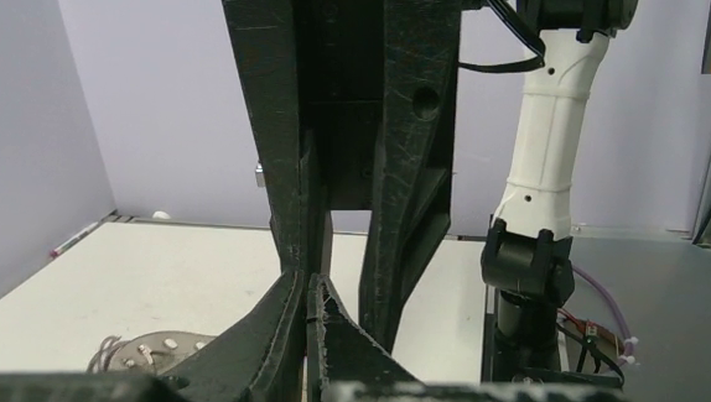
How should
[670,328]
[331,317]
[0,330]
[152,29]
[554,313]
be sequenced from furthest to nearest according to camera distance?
[152,29] → [0,330] → [670,328] → [554,313] → [331,317]

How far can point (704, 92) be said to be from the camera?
0.745 m

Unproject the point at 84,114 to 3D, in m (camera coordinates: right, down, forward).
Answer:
(-0.514, -0.165, 0.992)

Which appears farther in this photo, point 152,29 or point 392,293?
point 152,29

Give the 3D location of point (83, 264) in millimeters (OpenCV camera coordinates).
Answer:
(-450, 104, 856)

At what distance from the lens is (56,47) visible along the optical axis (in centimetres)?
91.6

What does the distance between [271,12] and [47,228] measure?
3.029 ft

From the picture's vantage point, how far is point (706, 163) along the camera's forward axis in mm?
764

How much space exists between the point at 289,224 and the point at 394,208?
33 mm

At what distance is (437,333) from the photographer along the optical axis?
646 millimetres

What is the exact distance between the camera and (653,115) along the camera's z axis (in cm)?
77.1

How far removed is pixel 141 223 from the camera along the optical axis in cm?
101.5

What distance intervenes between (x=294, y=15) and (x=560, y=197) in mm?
424

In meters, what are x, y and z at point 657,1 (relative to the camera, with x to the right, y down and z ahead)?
(0.386, -0.255, 0.715)

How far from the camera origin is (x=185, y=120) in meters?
0.955

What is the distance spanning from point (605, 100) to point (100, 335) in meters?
0.762

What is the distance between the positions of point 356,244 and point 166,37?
0.473 meters

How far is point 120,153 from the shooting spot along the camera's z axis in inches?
40.34

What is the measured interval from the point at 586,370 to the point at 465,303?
6.56 inches

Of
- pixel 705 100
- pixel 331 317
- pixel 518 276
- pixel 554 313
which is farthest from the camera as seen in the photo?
pixel 705 100

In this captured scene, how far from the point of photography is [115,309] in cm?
73.1

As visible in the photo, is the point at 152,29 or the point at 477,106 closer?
the point at 477,106

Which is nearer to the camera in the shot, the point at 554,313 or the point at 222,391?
the point at 222,391
